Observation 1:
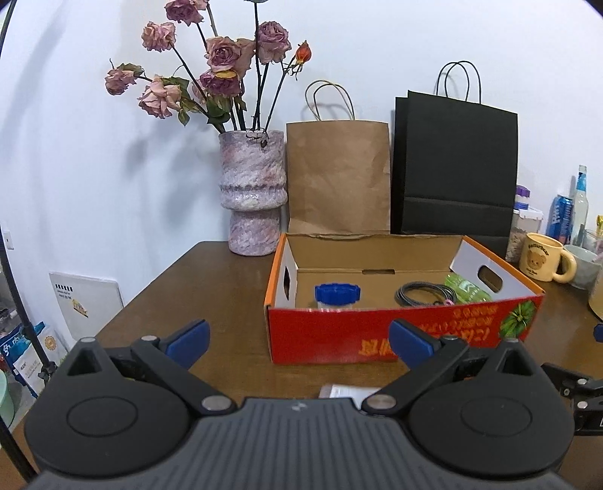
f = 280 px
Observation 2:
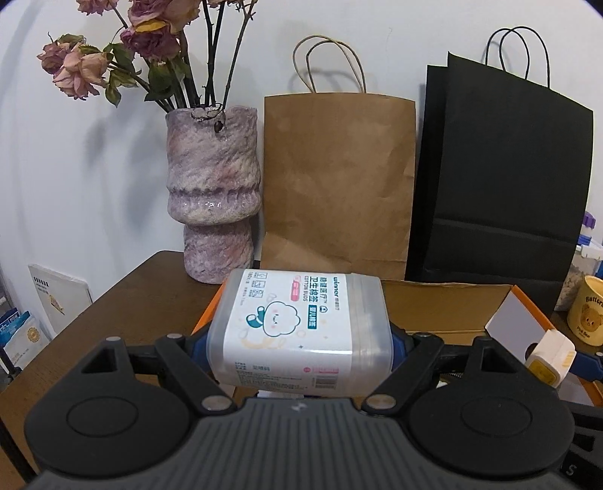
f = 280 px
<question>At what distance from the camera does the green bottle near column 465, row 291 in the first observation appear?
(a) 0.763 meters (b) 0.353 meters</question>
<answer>b</answer>
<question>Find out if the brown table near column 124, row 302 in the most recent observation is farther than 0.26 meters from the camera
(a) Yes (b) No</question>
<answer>a</answer>
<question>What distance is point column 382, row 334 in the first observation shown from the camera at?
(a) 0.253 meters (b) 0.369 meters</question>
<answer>a</answer>
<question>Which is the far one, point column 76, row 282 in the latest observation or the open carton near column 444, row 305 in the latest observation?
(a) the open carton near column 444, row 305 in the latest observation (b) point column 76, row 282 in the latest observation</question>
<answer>b</answer>
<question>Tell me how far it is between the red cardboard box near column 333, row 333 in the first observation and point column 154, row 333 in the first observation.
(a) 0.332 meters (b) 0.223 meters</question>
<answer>b</answer>
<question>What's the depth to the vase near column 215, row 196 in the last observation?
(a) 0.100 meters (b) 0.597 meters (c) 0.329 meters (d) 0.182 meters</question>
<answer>c</answer>
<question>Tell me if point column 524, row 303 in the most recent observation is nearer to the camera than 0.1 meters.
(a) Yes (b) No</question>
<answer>b</answer>
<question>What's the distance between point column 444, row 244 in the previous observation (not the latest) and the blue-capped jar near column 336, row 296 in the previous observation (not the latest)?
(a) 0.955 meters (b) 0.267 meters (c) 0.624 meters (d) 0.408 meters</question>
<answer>b</answer>
